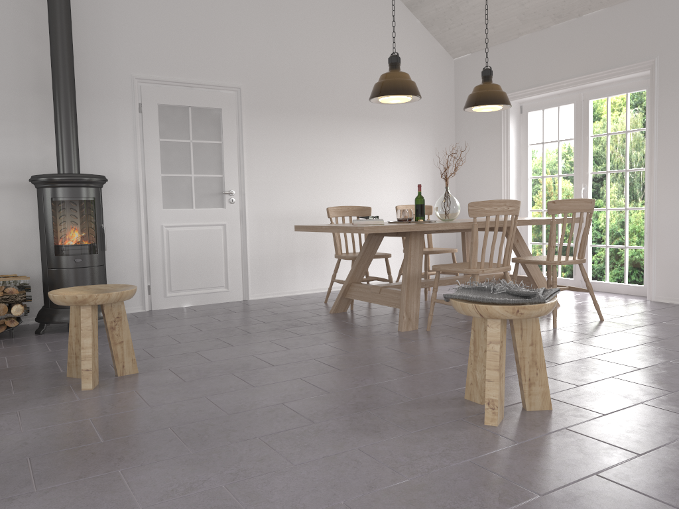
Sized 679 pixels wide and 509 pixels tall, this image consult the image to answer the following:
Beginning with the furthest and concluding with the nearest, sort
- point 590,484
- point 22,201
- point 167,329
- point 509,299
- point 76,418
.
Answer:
point 22,201 > point 167,329 > point 76,418 > point 509,299 > point 590,484

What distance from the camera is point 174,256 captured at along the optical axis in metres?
5.40

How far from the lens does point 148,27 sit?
518 cm

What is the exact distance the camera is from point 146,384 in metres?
2.98

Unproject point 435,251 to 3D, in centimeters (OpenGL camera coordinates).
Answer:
(91, 3, -553)

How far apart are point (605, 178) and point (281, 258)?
10.7ft

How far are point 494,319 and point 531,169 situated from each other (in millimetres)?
4540

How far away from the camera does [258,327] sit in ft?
14.5

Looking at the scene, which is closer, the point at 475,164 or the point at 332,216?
the point at 332,216

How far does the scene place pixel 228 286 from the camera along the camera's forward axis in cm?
569

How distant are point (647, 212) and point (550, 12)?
214 cm

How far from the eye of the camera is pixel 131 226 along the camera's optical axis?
5.19 m

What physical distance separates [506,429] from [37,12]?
15.5 ft

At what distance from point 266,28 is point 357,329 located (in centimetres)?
326

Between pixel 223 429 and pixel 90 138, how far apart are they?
3.54m

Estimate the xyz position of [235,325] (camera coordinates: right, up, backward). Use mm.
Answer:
(-802, -543, -4518)

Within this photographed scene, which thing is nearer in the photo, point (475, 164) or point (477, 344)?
point (477, 344)

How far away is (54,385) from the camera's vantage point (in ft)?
9.87

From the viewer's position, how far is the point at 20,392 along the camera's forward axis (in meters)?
2.91

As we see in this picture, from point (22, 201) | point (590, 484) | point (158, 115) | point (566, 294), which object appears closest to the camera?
point (590, 484)

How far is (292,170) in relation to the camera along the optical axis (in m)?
5.99

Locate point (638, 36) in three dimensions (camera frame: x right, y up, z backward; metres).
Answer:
(2.60, 1.90, -5.12)

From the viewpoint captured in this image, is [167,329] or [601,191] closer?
[167,329]
